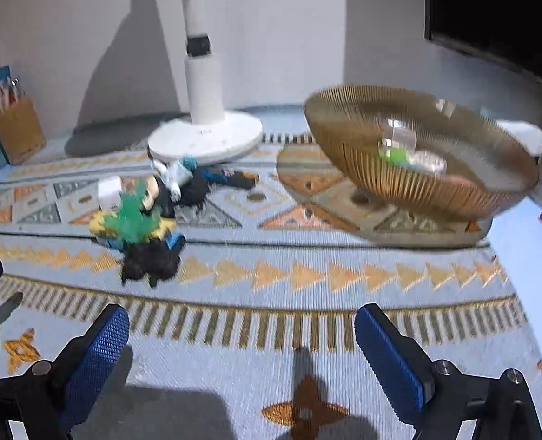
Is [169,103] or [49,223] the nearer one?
[49,223]

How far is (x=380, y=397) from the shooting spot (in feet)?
0.421

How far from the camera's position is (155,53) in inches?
15.14

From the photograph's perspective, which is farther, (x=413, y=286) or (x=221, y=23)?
(x=221, y=23)

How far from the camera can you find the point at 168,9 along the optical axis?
0.338 metres

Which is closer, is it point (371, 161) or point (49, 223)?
point (371, 161)

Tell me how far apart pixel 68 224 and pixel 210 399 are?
233 millimetres

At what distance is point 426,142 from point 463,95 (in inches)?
6.66

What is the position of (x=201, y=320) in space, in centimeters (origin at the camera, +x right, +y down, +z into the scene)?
(-4.3, 6.4, 17.0)

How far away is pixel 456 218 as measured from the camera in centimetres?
19.5

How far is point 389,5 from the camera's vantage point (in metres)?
0.318

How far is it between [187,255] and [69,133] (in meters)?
0.477

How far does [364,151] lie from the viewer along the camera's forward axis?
0.622 feet

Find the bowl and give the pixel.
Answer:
[418, 167]

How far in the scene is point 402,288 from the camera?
18.7cm

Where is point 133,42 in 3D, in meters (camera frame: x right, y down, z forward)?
(-0.219, -0.299, 0.369)

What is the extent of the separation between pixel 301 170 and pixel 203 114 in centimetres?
17.0

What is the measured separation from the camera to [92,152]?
1.263 ft
